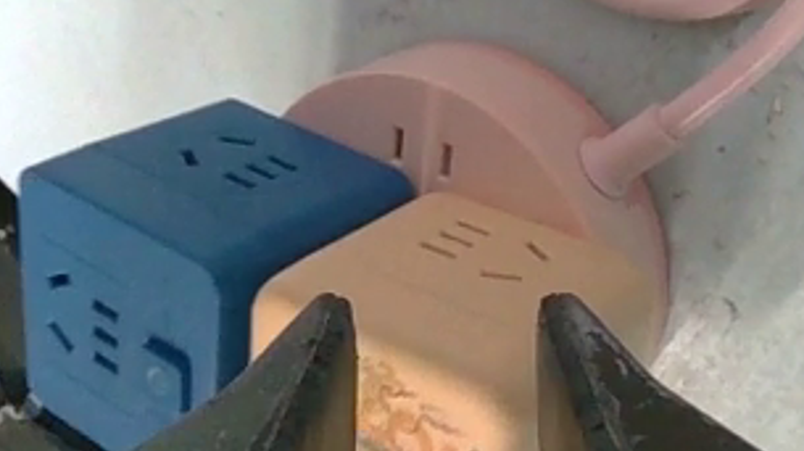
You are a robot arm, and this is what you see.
Input: If this photo were mirrored left-to-right, would the beige cube socket near [449, 270] appear on the left or right of the blue cube socket near [201, 201]?
Output: left
Input: If a spotlight crossed the photo starting at the right edge, would it light the blue cube socket near [201, 201] before or after lighting the centre?
Output: after
